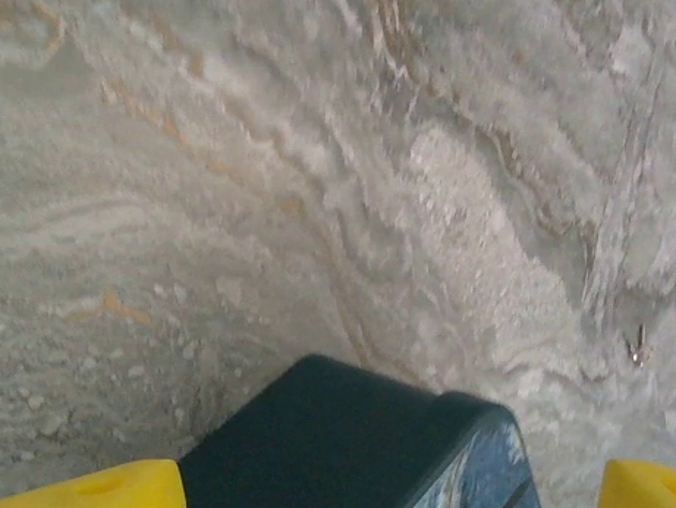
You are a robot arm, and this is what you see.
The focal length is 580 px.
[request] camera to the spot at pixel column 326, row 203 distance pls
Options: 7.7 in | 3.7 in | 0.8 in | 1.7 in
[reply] 7.7 in
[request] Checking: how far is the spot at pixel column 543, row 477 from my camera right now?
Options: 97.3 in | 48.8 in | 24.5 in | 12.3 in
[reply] 12.3 in
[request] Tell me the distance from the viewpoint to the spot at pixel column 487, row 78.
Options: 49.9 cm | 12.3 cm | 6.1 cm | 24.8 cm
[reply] 24.8 cm
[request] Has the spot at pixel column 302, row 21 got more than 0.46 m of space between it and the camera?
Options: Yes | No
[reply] No
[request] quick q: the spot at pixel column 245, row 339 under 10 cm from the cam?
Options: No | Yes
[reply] No
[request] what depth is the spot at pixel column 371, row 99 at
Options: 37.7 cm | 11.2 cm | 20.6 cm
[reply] 20.6 cm
